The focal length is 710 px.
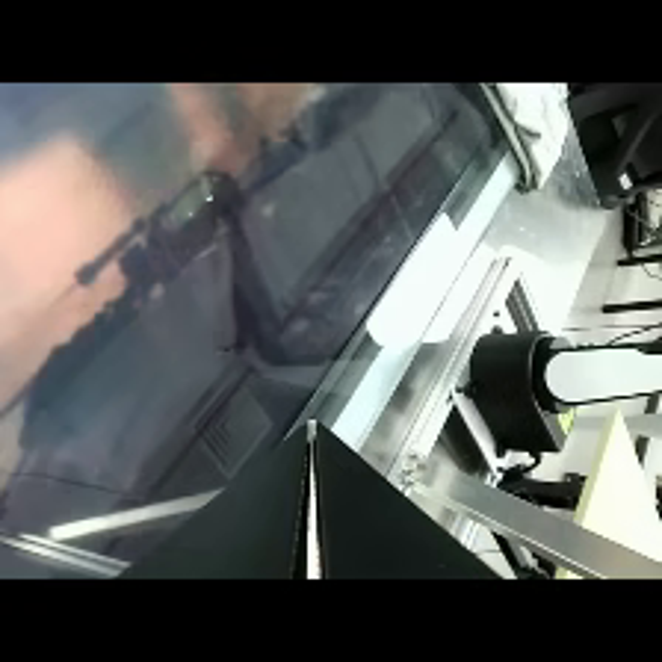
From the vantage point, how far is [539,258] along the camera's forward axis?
3.243ft

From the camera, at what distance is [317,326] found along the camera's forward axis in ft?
2.13

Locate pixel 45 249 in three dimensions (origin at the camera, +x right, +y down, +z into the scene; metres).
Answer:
(-0.166, -0.059, 0.448)

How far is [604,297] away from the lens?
2.92m

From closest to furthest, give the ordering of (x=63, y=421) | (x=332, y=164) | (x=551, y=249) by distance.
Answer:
(x=63, y=421)
(x=332, y=164)
(x=551, y=249)

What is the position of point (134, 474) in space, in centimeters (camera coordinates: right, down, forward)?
(-12.1, 9.2, 49.4)

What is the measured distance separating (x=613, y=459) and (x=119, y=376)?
801mm

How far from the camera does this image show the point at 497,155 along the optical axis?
0.91 meters

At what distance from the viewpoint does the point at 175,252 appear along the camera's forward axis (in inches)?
20.72

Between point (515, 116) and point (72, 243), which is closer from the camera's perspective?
point (72, 243)

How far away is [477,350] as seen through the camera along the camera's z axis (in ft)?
2.59

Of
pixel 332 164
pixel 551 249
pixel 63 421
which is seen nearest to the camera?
pixel 63 421

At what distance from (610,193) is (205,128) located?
159.3cm

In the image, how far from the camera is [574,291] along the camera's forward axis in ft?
3.53

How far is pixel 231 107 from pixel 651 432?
4.875 ft

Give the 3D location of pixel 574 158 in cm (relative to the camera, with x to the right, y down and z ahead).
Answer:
(41.2, -28.6, 109.7)

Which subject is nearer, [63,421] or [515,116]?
[63,421]

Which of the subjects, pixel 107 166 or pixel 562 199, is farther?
pixel 562 199

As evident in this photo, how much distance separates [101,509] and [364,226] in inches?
14.81

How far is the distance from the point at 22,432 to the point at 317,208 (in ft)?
1.10

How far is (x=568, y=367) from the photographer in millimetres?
725

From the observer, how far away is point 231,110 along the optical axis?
22.34 inches

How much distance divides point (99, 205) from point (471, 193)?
515 mm
